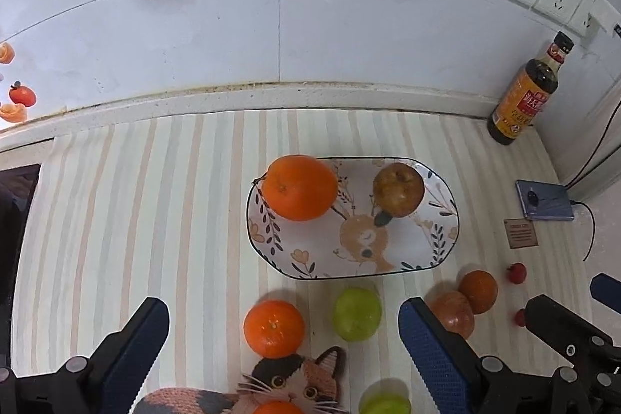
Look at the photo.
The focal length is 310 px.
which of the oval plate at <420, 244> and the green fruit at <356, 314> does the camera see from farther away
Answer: The oval plate.
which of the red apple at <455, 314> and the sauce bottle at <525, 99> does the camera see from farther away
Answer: The sauce bottle.
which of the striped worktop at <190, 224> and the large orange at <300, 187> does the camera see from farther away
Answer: The striped worktop.
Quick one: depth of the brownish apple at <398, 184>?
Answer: 34.0 cm.
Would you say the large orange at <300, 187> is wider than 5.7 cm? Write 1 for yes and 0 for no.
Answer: 1
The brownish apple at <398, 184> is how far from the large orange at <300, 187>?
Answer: 11.9 cm.
